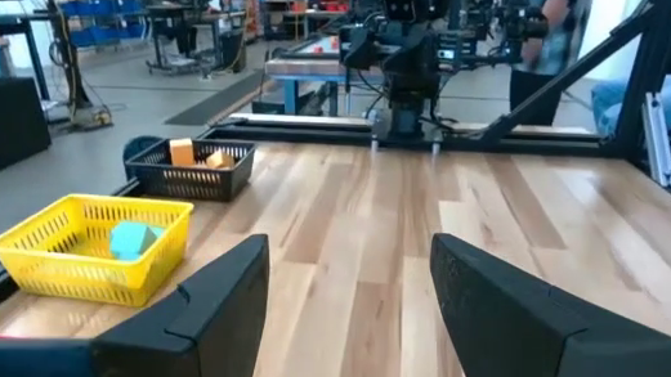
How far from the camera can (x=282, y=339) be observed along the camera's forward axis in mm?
341

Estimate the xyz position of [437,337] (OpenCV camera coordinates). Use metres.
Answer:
(0.082, 0.122, 0.344)

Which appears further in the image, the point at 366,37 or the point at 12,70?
the point at 12,70

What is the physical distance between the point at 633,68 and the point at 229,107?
362.5 cm

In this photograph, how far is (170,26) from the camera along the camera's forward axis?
468.4cm

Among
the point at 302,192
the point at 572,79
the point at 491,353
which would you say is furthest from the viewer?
the point at 572,79

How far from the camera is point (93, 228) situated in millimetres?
459

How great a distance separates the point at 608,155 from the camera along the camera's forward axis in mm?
705

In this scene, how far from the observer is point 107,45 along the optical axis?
470.4 cm

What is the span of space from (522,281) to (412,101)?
67.5 cm

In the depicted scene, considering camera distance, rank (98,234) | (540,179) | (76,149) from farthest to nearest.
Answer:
(76,149) → (540,179) → (98,234)

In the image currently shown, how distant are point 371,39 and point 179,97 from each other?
410.9 cm

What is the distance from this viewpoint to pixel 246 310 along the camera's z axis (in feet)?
0.265

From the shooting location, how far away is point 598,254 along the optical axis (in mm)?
454

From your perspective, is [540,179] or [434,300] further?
[540,179]

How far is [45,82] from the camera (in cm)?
392.9

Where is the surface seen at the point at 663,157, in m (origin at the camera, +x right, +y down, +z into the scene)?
(0.475, -0.045, 0.618)

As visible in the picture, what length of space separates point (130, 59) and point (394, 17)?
566.7cm

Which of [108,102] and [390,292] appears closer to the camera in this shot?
[390,292]

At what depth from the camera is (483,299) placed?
8.1 cm

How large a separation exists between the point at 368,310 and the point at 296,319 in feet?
0.211

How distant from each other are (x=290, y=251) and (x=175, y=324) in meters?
0.401

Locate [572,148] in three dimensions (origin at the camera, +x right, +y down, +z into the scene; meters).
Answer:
(0.400, -0.068, 0.717)
